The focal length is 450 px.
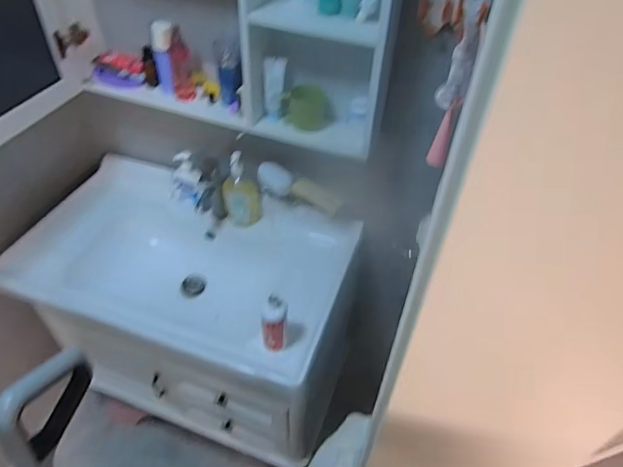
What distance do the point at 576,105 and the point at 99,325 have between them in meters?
1.29

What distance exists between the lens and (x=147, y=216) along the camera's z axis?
1.32 metres

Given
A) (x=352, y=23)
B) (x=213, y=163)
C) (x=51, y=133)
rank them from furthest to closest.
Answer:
(x=51, y=133) > (x=213, y=163) > (x=352, y=23)

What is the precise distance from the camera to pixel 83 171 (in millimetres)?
1511

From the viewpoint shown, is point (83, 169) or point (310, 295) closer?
point (310, 295)

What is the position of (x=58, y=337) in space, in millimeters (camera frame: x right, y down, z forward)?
(-721, 294, 1332)

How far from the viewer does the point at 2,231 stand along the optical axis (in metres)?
1.40

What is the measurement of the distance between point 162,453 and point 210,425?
445 mm

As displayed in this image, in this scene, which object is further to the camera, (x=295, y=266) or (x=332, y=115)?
(x=295, y=266)

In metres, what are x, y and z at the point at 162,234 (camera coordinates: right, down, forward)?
(-0.432, -0.001, 1.323)

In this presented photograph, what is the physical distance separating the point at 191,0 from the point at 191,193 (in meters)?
0.53

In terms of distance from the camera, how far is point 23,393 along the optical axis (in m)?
0.61

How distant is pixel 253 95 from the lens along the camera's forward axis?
3.205 feet

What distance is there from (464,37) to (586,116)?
235mm

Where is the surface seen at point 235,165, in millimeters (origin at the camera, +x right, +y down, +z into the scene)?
(-202, -186, 1206)

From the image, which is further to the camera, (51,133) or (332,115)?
(51,133)

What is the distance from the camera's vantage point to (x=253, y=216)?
4.301 feet

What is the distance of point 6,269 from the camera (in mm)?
1230

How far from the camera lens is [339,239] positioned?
4.140 ft

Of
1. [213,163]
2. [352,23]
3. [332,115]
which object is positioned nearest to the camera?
[352,23]

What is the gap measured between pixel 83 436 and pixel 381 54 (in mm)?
1714

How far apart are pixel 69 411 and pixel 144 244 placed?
656 mm

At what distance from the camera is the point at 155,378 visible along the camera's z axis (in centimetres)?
133.6
